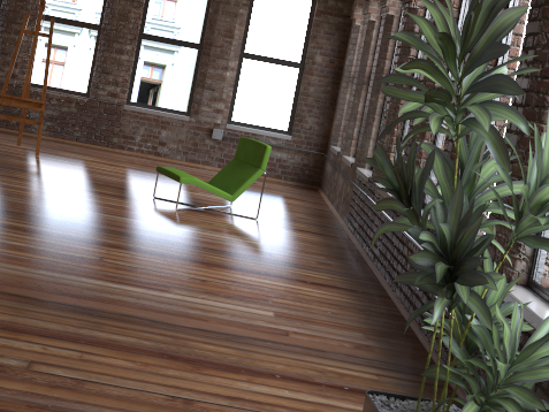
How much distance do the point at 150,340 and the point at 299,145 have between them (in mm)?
9255

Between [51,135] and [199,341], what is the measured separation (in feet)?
30.5

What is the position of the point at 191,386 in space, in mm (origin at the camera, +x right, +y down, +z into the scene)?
(-397, 852, 4974)

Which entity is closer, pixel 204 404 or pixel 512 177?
pixel 204 404

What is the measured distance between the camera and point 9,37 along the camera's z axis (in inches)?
562

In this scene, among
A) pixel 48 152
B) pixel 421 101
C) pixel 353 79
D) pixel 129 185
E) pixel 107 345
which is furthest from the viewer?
pixel 353 79

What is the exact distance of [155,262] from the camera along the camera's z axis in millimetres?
7586

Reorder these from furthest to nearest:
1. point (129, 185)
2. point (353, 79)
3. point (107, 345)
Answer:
point (353, 79) → point (129, 185) → point (107, 345)

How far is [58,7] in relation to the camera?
1442cm

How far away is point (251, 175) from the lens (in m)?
10.5

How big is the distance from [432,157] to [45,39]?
11359 millimetres

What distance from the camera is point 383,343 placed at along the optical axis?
21.5 ft

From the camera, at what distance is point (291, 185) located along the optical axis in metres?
14.6

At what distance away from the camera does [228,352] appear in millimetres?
5654

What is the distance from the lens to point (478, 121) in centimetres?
380

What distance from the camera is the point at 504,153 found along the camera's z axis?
373 centimetres

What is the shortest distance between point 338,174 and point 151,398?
8.31 metres

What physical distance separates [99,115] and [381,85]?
498cm

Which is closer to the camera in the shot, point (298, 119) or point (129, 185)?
point (129, 185)

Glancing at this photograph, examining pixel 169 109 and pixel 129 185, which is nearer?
pixel 129 185

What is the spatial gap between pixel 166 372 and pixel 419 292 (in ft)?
8.45

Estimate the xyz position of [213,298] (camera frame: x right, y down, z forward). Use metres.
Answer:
(-0.40, 0.61, 6.83)

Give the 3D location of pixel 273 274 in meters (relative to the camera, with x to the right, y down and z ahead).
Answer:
(-0.01, 0.52, 8.01)
